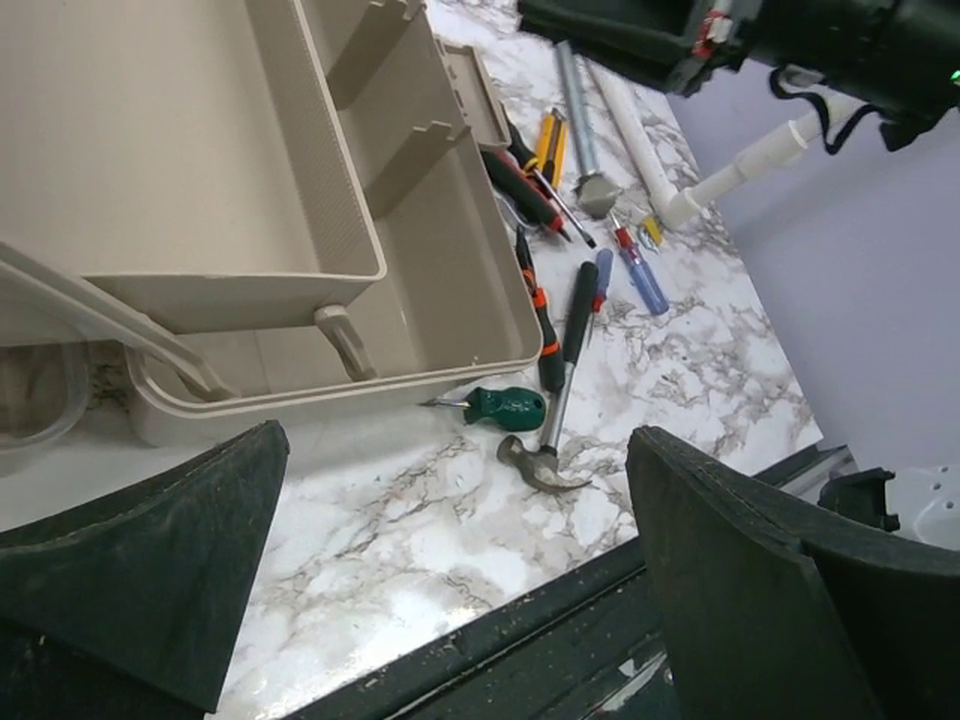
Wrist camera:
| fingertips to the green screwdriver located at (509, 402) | 0.278 m |
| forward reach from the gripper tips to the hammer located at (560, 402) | 0.206 m |
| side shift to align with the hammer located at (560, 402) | 0.069 m to the right |
